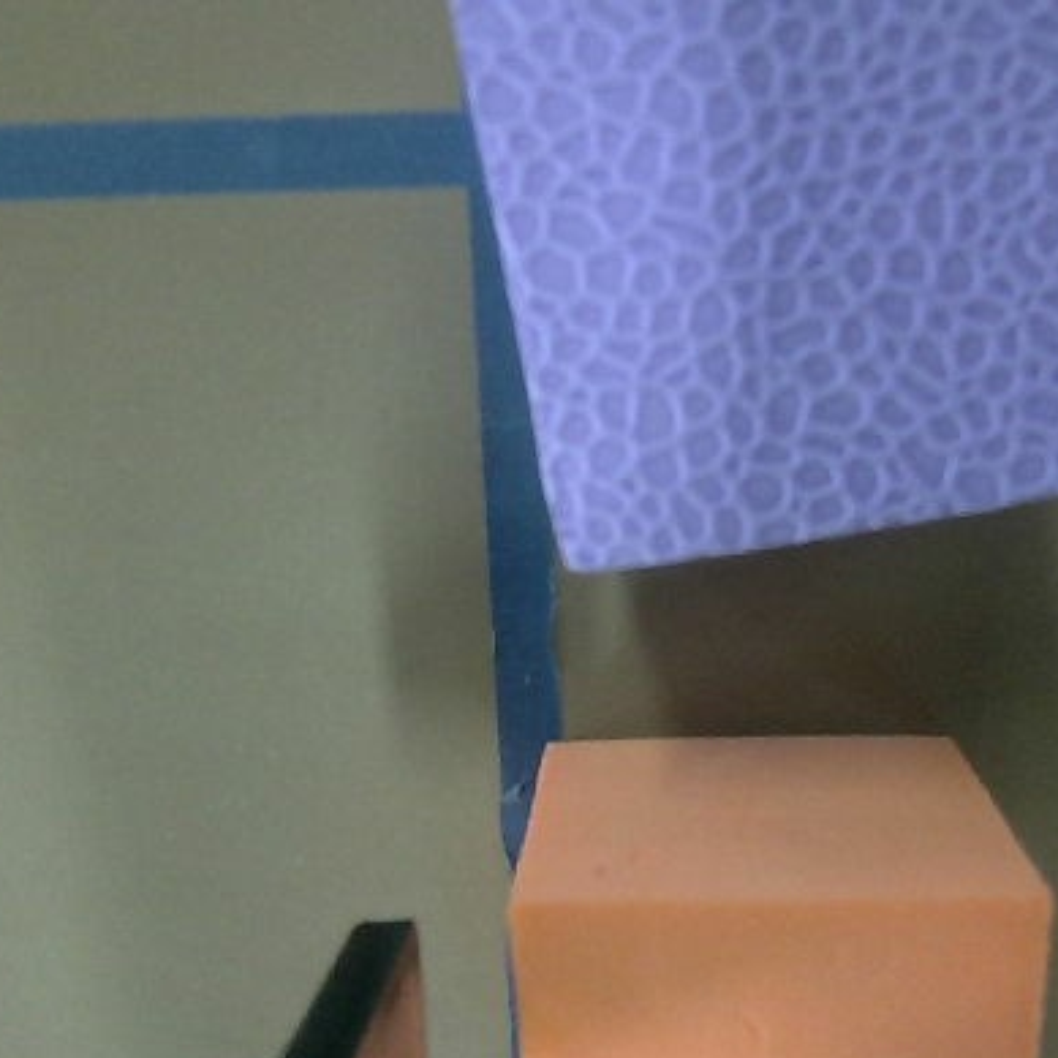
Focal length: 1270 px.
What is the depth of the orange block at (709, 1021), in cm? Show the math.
Physical size: about 5.7 cm
Edge pixels: (520, 1021), (1040, 1021)
Size in pixels = 1040 - 520 = 520 px
Distance = focal length * physical size / size in pixels = 1270 * 5.7 / 520 = 13.9 cm
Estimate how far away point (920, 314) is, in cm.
11.8
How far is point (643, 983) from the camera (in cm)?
14.0
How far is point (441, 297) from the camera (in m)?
0.179
